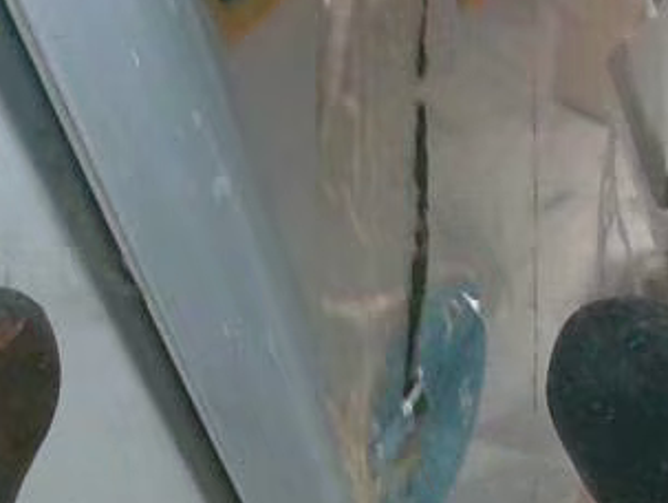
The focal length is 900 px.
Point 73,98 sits 17.9 cm from the camera.
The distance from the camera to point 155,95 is 17.3 cm.
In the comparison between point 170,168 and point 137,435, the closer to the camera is point 170,168.
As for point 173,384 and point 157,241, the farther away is point 173,384.
